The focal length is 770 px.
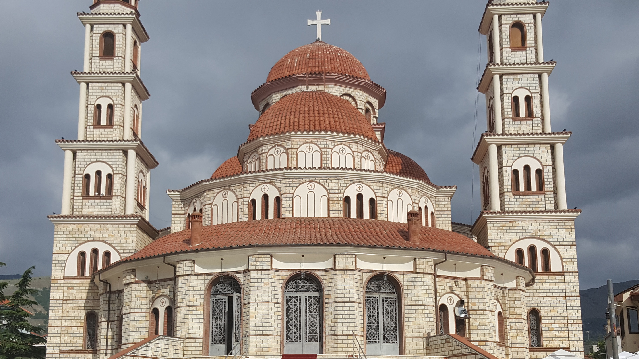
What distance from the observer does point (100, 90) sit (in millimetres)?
42816

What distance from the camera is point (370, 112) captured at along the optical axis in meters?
45.5

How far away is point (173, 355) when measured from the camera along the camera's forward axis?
95.7ft

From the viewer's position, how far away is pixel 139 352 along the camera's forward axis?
27.4 metres

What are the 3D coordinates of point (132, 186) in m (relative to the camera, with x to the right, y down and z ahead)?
(-9.89, 0.36, 40.78)

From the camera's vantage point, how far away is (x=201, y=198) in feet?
123

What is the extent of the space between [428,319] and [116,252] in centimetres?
1719

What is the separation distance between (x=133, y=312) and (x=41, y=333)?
862 inches

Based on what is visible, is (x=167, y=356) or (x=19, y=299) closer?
(x=167, y=356)

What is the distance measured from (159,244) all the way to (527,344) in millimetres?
17349

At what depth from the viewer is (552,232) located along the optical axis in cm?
3916

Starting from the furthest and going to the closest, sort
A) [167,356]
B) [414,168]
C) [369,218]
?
[414,168] → [369,218] → [167,356]

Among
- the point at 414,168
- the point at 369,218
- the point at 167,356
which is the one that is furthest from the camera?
the point at 414,168

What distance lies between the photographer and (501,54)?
141ft

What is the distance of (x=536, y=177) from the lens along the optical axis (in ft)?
133

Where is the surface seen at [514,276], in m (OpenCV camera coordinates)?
(8.90, 4.45, 35.41)

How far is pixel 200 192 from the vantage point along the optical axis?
123 feet

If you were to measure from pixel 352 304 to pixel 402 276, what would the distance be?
2.43 metres

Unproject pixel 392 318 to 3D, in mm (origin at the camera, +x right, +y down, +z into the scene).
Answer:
(2851, 5413, 30019)

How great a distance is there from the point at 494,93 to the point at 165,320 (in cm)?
2201

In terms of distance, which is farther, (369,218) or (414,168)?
(414,168)

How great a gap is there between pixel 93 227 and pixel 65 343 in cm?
594

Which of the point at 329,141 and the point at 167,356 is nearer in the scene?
the point at 167,356
